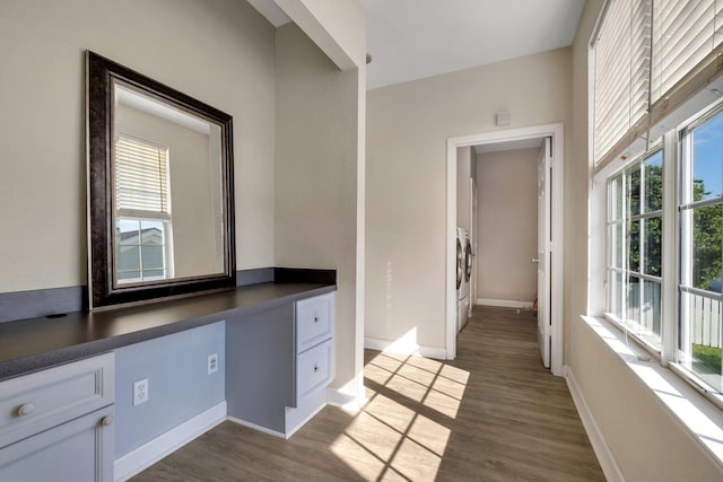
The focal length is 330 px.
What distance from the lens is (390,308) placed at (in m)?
3.37

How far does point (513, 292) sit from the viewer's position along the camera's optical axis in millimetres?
5848

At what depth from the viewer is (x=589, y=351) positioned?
1974mm

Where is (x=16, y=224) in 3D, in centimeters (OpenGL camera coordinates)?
(-124, 6, -118)

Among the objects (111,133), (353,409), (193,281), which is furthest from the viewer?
(353,409)

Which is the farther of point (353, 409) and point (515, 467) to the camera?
point (353, 409)

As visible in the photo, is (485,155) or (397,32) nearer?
(397,32)

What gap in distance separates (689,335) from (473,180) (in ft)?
15.0

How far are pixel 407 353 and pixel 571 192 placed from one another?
6.77 ft

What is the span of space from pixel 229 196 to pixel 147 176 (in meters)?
0.49

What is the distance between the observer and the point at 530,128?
9.20 feet

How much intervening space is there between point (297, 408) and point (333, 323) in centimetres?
55

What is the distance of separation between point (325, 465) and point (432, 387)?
1160mm

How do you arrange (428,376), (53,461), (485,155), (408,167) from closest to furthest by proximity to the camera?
(53,461)
(428,376)
(408,167)
(485,155)

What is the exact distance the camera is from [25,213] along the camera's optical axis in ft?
3.94

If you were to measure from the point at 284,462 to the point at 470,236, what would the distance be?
3.84 metres

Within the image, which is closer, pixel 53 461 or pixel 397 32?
pixel 53 461

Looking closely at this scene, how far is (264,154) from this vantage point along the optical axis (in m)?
2.36

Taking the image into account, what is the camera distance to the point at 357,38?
2.17 m

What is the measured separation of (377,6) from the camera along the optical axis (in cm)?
229

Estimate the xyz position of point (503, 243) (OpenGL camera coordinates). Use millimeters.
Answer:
(2578, -41, -5949)

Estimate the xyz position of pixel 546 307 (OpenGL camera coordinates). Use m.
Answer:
(1.65, -0.59, -2.92)

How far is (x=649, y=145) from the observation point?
125cm
